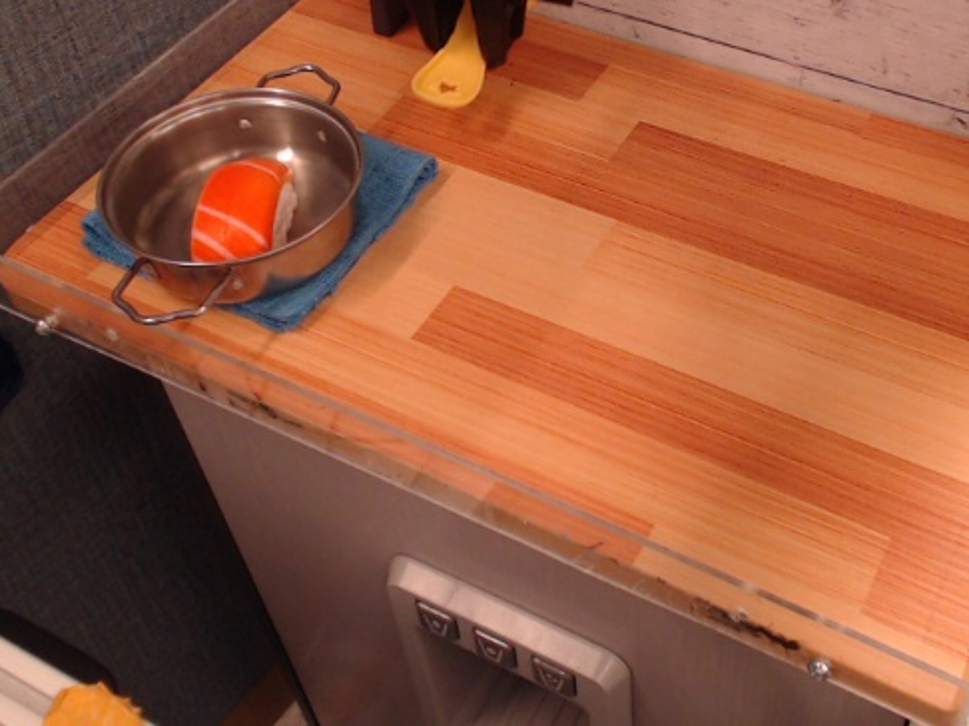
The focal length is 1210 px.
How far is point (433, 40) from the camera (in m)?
0.544
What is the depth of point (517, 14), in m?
0.546
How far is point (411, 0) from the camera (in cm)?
52.7
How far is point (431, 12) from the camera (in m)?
0.529
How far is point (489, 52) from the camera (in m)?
0.538
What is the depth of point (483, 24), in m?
0.524
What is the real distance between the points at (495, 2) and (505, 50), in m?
0.029
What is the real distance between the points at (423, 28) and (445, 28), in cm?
1.2
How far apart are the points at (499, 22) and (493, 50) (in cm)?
1.9
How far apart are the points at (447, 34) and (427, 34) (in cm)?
1.2
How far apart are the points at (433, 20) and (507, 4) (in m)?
0.040
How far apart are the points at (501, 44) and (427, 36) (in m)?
0.037
